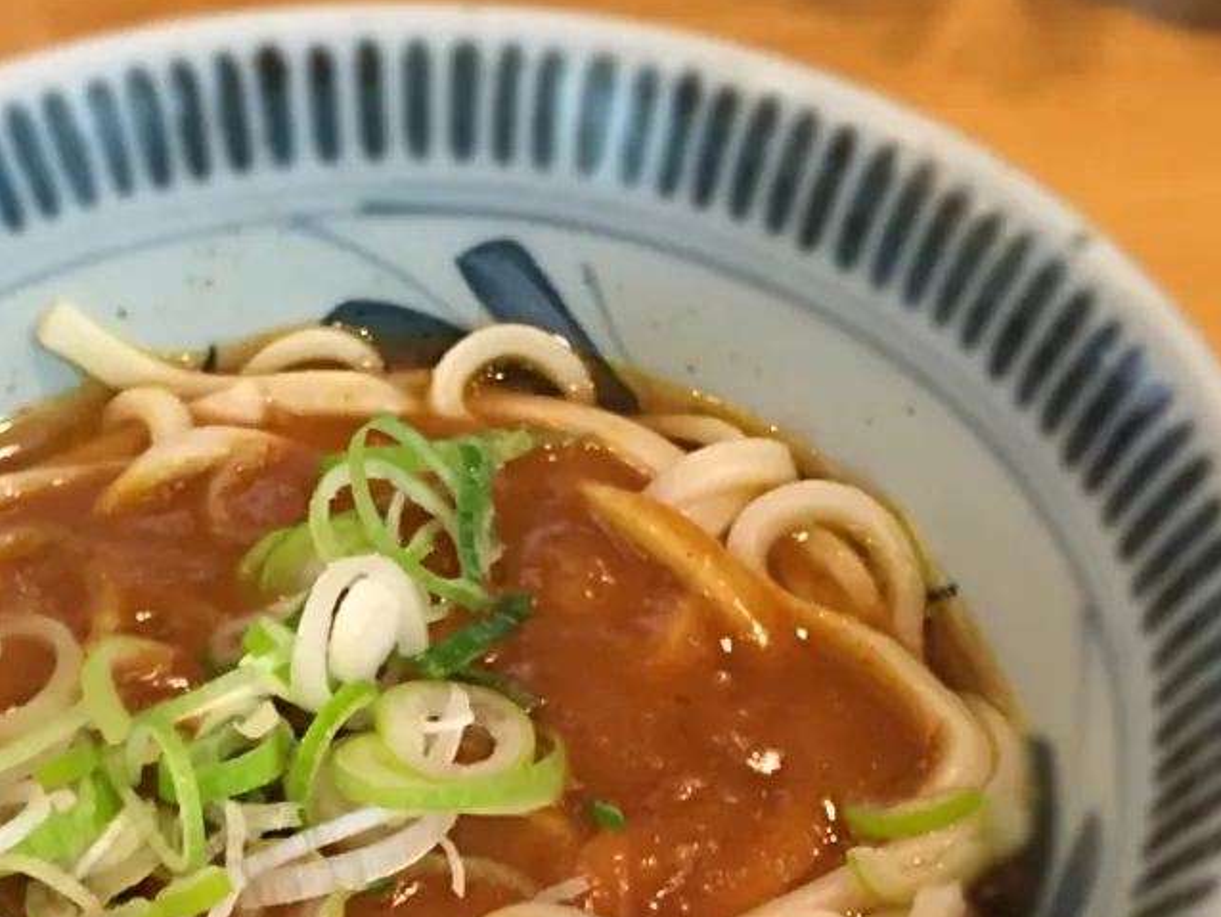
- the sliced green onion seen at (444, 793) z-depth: 29 centimeters
